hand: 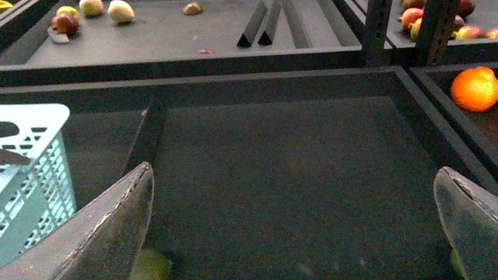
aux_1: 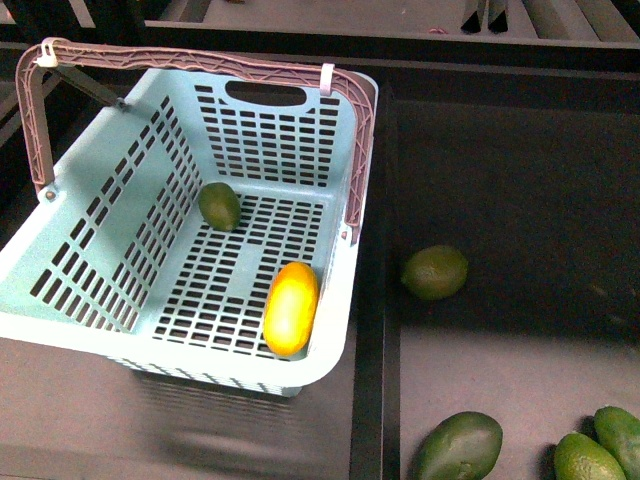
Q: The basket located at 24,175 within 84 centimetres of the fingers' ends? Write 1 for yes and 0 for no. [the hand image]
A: 1
